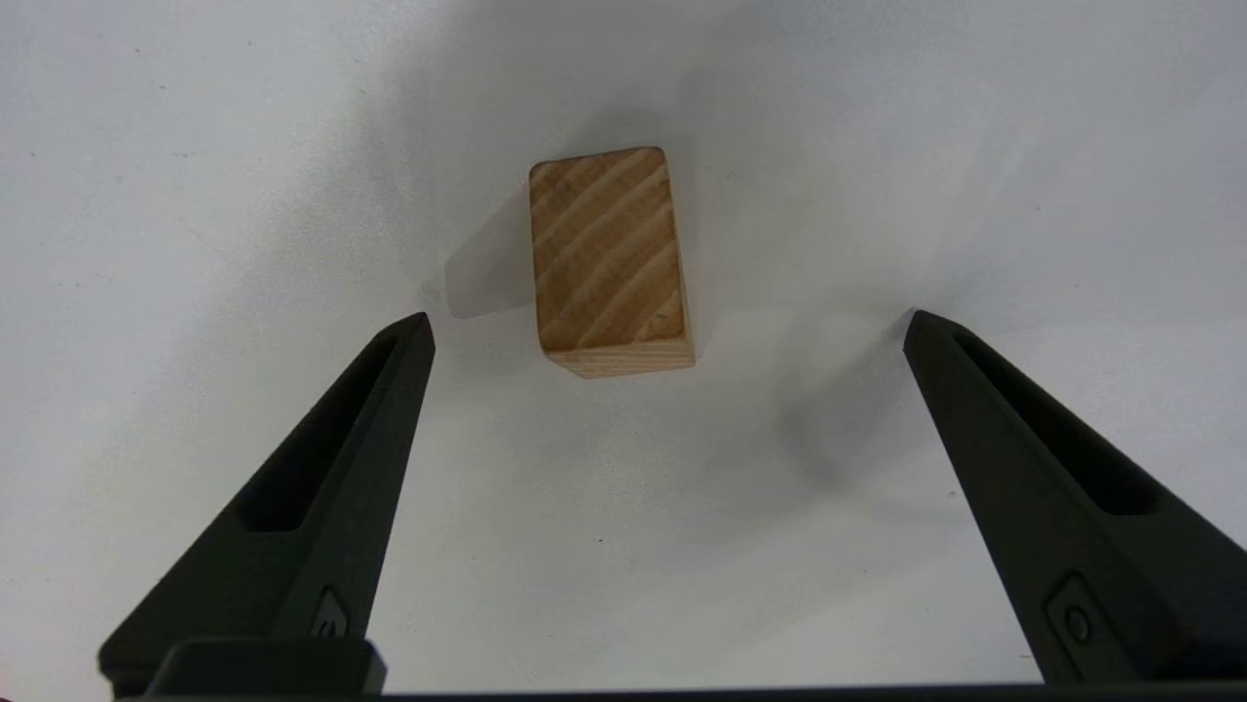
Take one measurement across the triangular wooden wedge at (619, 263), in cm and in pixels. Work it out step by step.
Real size ≈ 2.5 cm
Edge pixels: (534, 276), (680, 254)
Size in the image = √((680 − 534)² + (276 − 254)²) = 148 px
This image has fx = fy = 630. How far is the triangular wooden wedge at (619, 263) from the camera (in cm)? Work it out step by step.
Distance = focal length × real size ÷ size in the image = 630 × 2.5 ÷ 148 = 10.6 cm
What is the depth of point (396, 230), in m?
0.121
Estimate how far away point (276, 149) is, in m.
0.113
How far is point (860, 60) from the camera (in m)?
0.100
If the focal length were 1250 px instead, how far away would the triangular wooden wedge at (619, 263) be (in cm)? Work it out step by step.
Distance = focal length × real size ÷ size in the image = 1250 × 2.5 ÷ 148 = 21.1 cm
